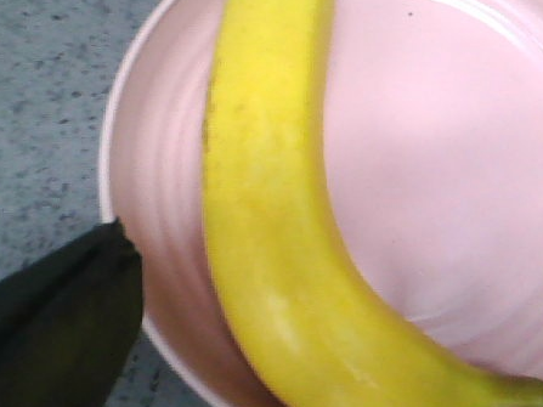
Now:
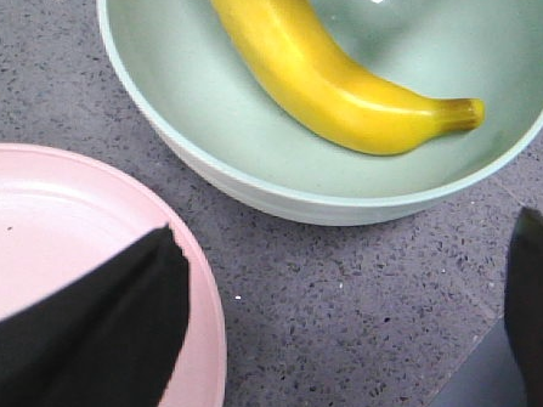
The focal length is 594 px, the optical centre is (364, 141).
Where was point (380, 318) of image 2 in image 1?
out of view
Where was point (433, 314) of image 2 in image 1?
out of view
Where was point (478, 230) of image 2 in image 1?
out of view
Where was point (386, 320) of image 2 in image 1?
out of view
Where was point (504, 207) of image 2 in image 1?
out of view
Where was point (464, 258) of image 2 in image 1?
out of view
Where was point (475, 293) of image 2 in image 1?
out of view
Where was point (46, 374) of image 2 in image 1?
on the gripper
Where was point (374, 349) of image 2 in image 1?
out of view
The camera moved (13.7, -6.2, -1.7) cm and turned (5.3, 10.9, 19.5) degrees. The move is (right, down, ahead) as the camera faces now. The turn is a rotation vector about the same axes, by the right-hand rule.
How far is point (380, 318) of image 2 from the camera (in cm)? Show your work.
In image 1: out of view, so can't triangulate
Depth by eye ≈ 28.2 cm
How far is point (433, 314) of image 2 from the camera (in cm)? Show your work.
In image 1: out of view, so can't triangulate
Depth by eye ≈ 28.8 cm
